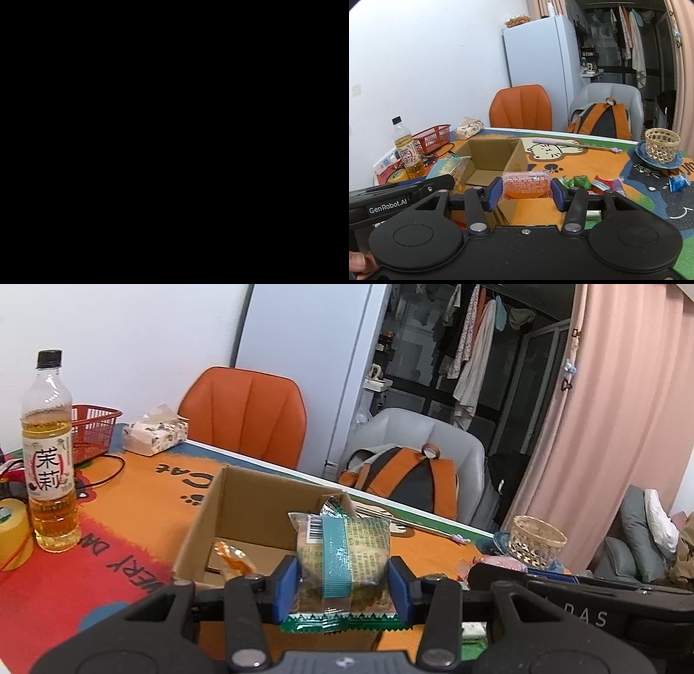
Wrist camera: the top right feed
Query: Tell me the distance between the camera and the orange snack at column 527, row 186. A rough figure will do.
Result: Somewhere near 124 millimeters.
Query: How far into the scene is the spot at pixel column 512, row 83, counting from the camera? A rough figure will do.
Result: Roughly 1337 millimeters.
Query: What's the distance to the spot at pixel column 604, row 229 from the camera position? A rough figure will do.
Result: Depth: 51 millimeters.
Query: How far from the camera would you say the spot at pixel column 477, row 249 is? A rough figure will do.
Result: Estimated at 44 millimeters.
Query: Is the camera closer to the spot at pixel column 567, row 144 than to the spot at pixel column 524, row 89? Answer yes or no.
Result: yes
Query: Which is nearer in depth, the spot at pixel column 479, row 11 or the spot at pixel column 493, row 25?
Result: The spot at pixel column 479, row 11 is nearer the lens.
